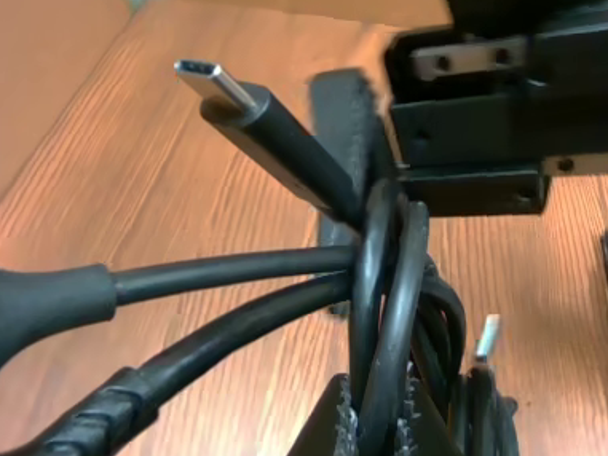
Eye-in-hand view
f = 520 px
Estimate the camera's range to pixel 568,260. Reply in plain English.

Pixel 568,260 appears at a camera distance of 600 millimetres.

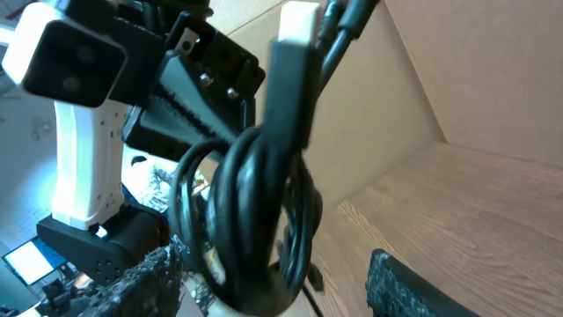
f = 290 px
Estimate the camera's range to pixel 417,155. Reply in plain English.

Pixel 417,155 appears at a camera distance of 1014 millimetres.

